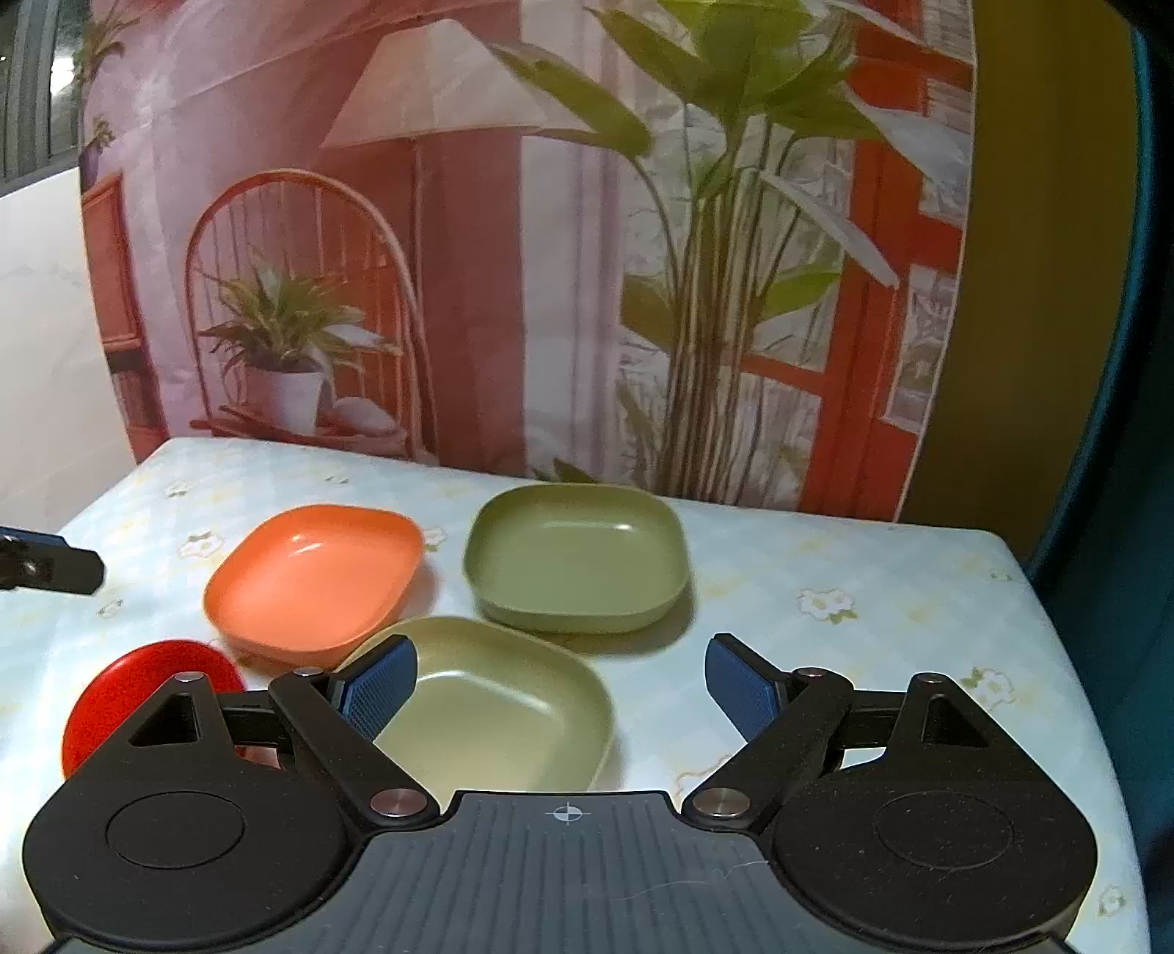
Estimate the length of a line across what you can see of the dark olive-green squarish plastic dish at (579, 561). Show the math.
Actual size ~ 15.4 cm
Opposite edges: (464, 558), (689, 558)
Apparent size = 689 - 464 = 225 px
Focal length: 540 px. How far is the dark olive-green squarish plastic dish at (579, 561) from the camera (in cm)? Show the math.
Distance = focal length * actual size / apparent size = 540 * 15.4 / 225 = 37.0 cm
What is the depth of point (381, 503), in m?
0.462
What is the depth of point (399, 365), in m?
0.571
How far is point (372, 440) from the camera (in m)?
0.630
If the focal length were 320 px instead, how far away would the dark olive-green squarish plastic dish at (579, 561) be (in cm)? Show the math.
Distance = focal length * actual size / apparent size = 320 * 15.4 / 225 = 21.9 cm
